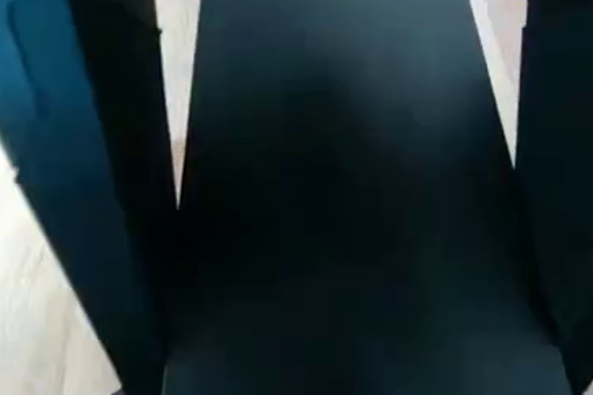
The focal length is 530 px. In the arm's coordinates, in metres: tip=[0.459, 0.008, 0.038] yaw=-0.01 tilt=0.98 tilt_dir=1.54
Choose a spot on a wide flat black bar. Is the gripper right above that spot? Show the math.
Wide flat black bar: at (353, 269)
Where the gripper would land: (332, 364)
Offset right in the picture ~ -0.001 m
Offset up in the picture ~ -0.004 m
Picture right, in the arm's axes = (cos(yaw), sin(yaw)) = (cos(-0.01), sin(-0.01)) = (1.000, -0.010)
Picture up, in the arm's axes = (-sin(yaw), cos(yaw)) = (0.010, 1.000)
Move = offset right * picture right + offset up * picture up = -0.001 * (1.000, -0.010) + (-0.004) * (0.010, 1.000) = (-0.001, -0.004) m
Target = tip + move = (0.459, 0.008) + (-0.001, -0.004) = (0.458, 0.004) m
Length of the move = sqrt((-0.001)**2 + (-0.004)**2) = 0.004 m
Lined up (within 0.02 m)? 0.004 < 0.02, so yes
